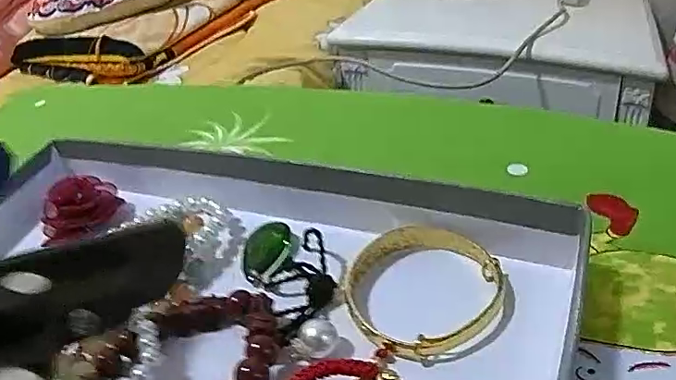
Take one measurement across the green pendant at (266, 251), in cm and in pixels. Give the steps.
True size: about 2.7 cm
Opposite edges: (244, 271), (292, 230)
Size in the image = sqrt((292 - 244)^2 + (271 - 230)^2) = 63 px
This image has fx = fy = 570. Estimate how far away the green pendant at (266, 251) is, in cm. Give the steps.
Depth = focal length * true size / size in the image = 570 * 2.7 / 63 = 24.4 cm
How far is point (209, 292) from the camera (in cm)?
22.2
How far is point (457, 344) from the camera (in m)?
0.191
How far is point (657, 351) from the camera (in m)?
0.193
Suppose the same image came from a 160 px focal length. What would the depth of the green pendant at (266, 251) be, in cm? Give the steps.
Depth = focal length * true size / size in the image = 160 * 2.7 / 63 = 6.9 cm
